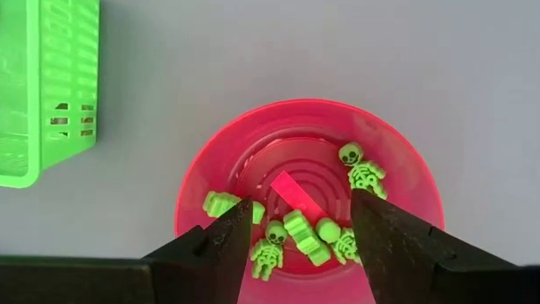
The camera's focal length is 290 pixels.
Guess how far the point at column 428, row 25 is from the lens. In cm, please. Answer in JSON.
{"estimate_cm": 15.8}
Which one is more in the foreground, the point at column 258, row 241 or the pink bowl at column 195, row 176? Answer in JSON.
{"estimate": "pink bowl at column 195, row 176"}
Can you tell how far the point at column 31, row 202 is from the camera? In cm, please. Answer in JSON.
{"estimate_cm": 18.2}
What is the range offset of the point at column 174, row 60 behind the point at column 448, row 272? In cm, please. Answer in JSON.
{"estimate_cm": 11.3}
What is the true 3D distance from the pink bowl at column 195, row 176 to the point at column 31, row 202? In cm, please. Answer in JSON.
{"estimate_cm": 13.1}
